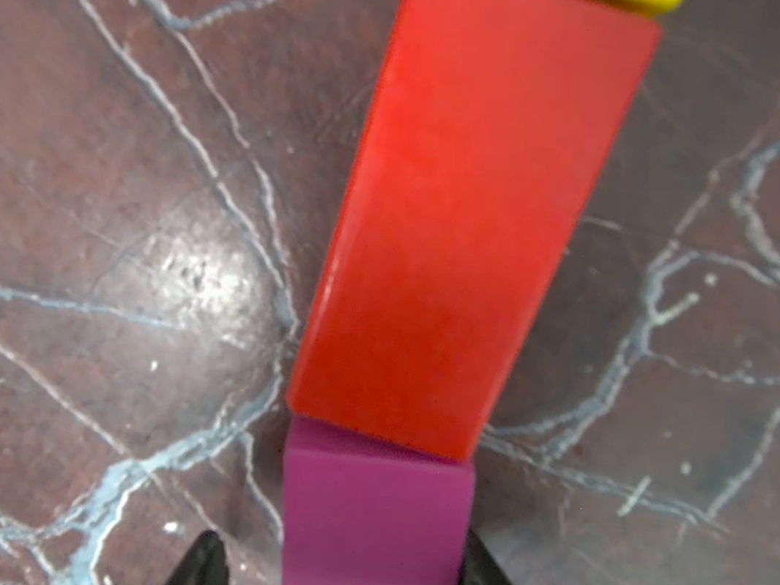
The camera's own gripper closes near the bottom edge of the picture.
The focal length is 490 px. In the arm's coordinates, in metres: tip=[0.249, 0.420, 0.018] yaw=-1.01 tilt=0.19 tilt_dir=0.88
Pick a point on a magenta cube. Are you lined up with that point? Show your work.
Magenta cube: pixel (376, 498)
Where the gripper would land: (337, 555)
Gap right in the picture ≈ 0.006 m
Gap up in the picture ≈ 0.023 m
Picture right, in the arm's axes = (cos(yaw), sin(yaw)) = (cos(-1.01), sin(-1.01)) = (0.532, -0.847)
Picture up, in the arm's axes = (-sin(yaw), cos(yaw)) = (0.847, 0.532)
Move = gap right · picture right + gap up · picture up = 0.006 · (0.532, -0.847) + 0.023 · (0.847, 0.532) = (0.023, 0.007) m
Target = tip + move = (0.249, 0.420) + (0.023, 0.007) = (0.272, 0.427) m
Length of the move = √(0.023² + 0.007²) = 0.024 m
Lined up (within 0.02 m)? 0.024 ≥ 0.02, so no
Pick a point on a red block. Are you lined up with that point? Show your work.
Red block: pixel (513, 66)
Where the gripper would land: (337, 555)
Gap right in the picture ≈ 0.020 m
Gap up in the picture ≈ 0.081 m
Picture right, in the arm's axes = (cos(yaw), sin(yaw)) = (cos(-1.01), sin(-1.01)) = (0.532, -0.847)
Picture up, in the arm's axes = (-sin(yaw), cos(yaw)) = (0.847, 0.532)
Move = gap right · picture right + gap up · picture up = 0.020 · (0.532, -0.847) + 0.081 · (0.847, 0.532) = (0.079, 0.026) m
Target = tip + move = (0.249, 0.420) + (0.079, 0.026) = (0.328, 0.446) m
Length of the move = √(0.079² + 0.026²) = 0.083 m
Lined up (within 0.02 m)? 0.083 ≥ 0.02, so no
